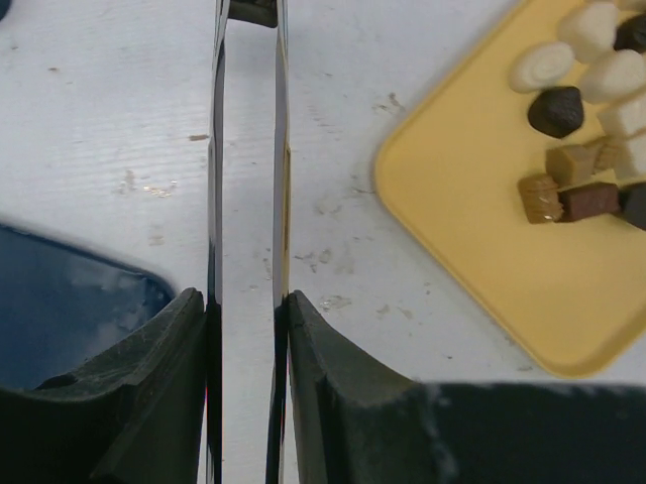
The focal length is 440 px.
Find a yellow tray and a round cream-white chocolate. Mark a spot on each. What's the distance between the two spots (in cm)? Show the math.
Yellow tray: at (575, 282), depth ~ 29.9 cm
Round cream-white chocolate: at (543, 66), depth ~ 26.3 cm
Difference across the image ~ 14.2 cm
Depth difference = 29.9 - 26.3 = 3.6 cm
Total distance = sqrt(difference across the image**2 + depth difference**2) = sqrt(14.2**2 + 3.6**2) = 14.6 cm
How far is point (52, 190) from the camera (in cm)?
27.8
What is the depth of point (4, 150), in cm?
27.3
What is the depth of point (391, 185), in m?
0.28
